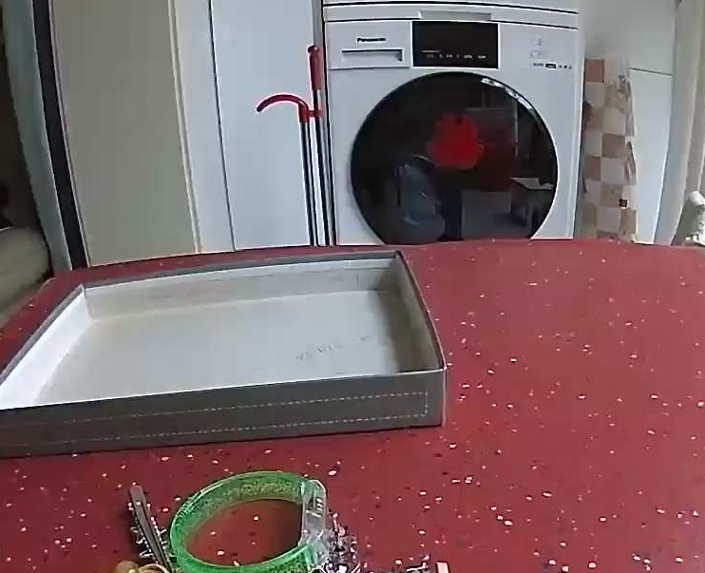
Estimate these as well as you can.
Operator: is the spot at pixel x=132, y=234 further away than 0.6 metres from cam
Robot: Yes
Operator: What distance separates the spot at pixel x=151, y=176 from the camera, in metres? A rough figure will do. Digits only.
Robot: 1.11
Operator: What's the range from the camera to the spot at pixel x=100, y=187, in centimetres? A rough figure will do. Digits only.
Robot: 112
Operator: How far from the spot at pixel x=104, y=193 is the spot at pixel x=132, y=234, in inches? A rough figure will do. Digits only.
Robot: 4
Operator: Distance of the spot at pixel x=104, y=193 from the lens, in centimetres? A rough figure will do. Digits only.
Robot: 112
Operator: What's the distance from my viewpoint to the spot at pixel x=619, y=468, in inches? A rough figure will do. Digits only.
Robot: 11
